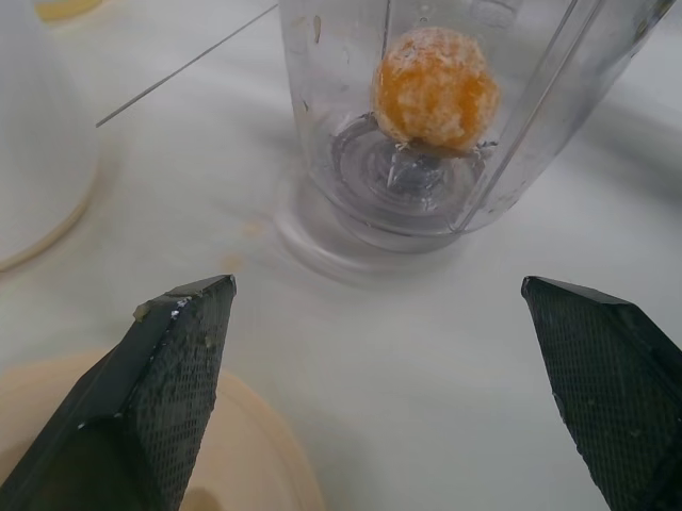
How far does the point at (337, 241) lie from the point of view of this shot? Use cm. Number only.
Answer:
21.0
Assess if the point at (153, 343) is at a larger distance from the camera than the point at (285, 463).
Answer:
No.
I'd like the distance from the camera to the point at (165, 377). Use cm. Number only.
Answer:
6.4
Where along the depth axis is the point at (317, 429), counting from the camera? Use cm. Number only.
Answer:
15.0
Looking at this photo, is the point at (298, 282) farther from the camera than the point at (290, 474)?
Answer:
Yes.
So how far is the point at (290, 474) from the point at (153, 343)? Use cm. Number only.
Answer:
9.2
